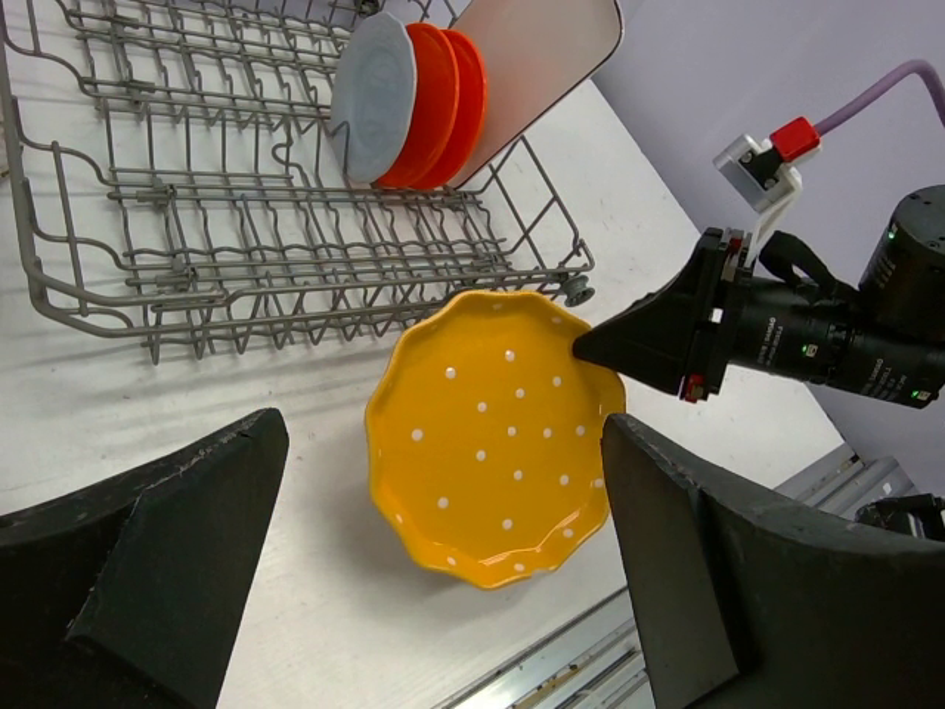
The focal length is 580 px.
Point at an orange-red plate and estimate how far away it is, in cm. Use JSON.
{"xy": [437, 73], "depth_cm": 50.6}
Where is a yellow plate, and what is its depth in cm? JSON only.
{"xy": [488, 417], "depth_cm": 39.2}
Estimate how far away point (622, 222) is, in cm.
76.4
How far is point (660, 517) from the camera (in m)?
0.105
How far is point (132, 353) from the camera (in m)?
0.403
